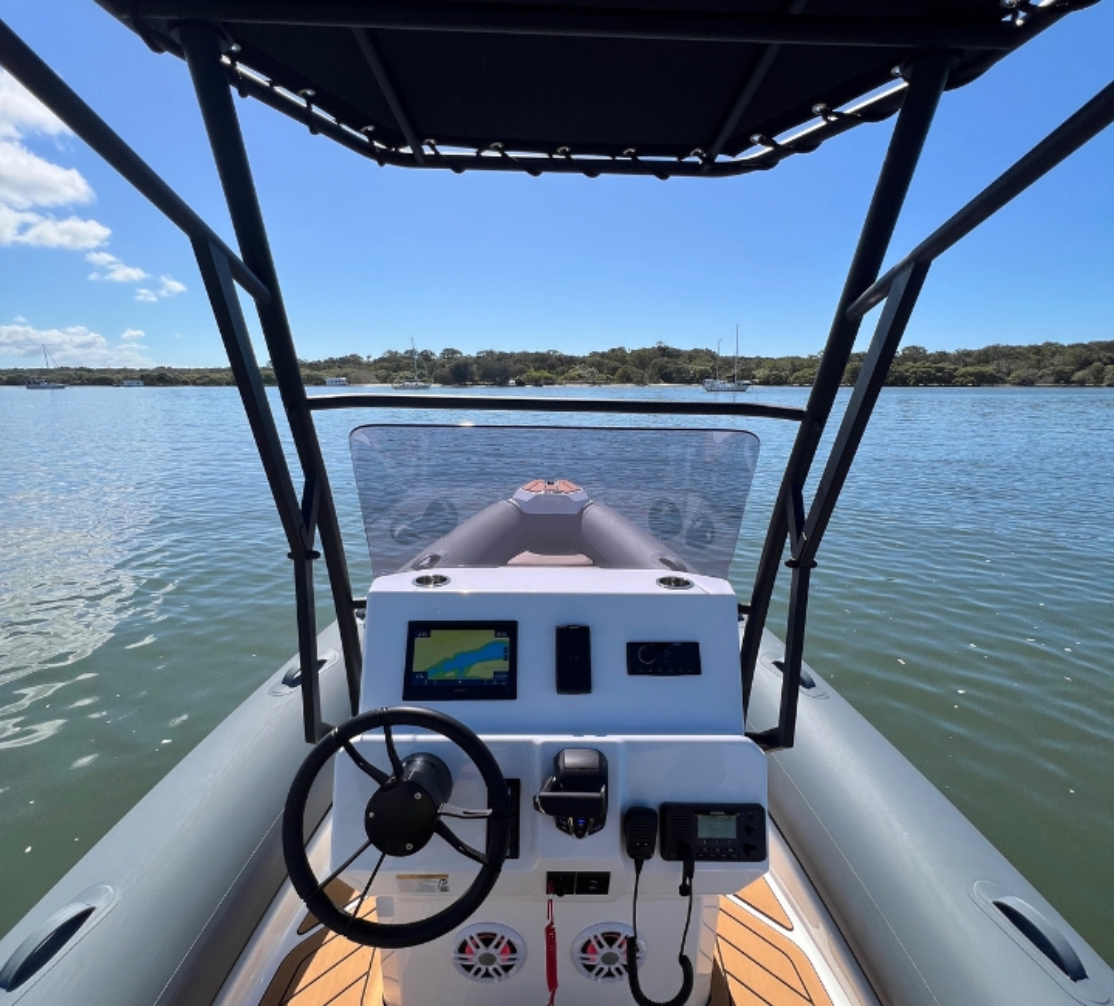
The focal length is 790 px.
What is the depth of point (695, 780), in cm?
138.7
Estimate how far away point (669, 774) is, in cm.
139.0
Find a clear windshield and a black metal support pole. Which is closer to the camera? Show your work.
Clear windshield: at (551, 494), depth ≈ 207.9 cm
Black metal support pole: at (273, 318), depth ≈ 157.6 cm
Depths: 157.6 < 207.9
Closer to the camera: black metal support pole
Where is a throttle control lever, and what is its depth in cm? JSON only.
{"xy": [576, 791], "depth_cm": 130.3}
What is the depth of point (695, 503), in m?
1.968
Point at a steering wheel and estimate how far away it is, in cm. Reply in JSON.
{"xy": [401, 821], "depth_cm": 115.3}
